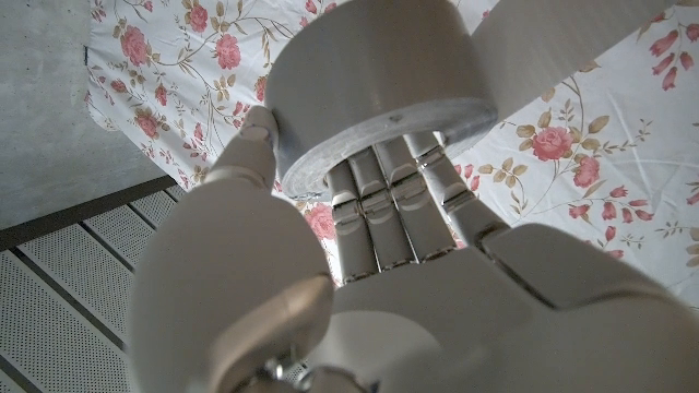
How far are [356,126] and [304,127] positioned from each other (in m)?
0.023

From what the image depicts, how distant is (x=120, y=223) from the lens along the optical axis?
1058 mm

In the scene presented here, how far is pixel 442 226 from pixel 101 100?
3.113ft

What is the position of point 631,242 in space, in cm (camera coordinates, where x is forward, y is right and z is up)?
(32.9, 38.2, -4.3)

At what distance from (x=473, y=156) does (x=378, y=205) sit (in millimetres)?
323

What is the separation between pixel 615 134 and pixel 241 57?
592 mm

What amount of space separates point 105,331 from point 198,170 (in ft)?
2.426

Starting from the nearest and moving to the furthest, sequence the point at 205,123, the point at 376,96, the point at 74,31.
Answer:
the point at 376,96, the point at 205,123, the point at 74,31

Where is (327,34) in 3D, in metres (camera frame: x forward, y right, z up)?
(0.093, -0.009, 0.062)

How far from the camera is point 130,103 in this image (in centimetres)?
61.5

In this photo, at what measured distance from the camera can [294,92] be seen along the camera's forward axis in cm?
10.1

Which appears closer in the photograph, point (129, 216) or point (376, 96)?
point (376, 96)

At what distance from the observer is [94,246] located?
96.6 centimetres

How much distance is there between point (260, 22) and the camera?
42.9cm

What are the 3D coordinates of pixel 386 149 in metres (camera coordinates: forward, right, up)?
(0.112, 0.016, 0.025)

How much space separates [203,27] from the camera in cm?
47.8

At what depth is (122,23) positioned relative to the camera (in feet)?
1.829

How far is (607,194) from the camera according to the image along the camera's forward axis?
324mm

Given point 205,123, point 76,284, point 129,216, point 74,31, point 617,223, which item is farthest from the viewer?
point 129,216

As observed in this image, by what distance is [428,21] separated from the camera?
92 millimetres

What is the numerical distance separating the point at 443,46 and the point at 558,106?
335mm

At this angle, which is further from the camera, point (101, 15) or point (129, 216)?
point (129, 216)

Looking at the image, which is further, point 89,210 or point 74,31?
point 89,210
